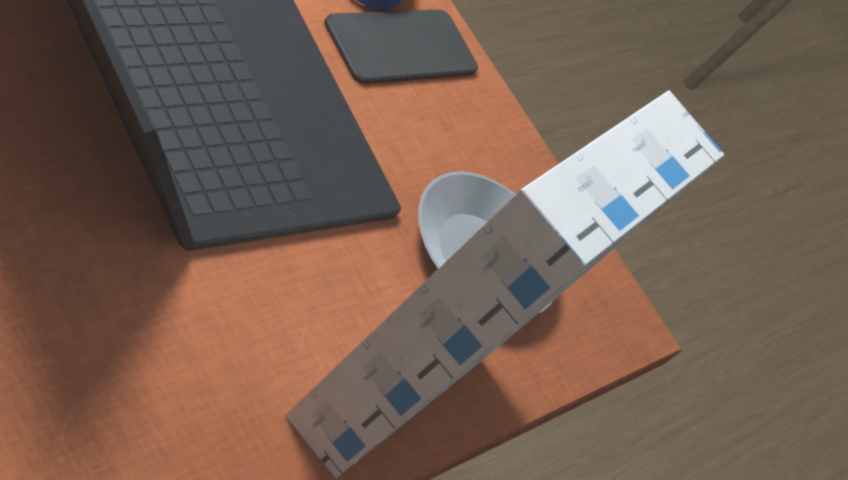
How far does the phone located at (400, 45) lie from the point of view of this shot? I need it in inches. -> 51.8 inches.
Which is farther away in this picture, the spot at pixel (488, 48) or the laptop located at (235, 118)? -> The spot at pixel (488, 48).
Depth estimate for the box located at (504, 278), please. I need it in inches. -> 34.4 inches.
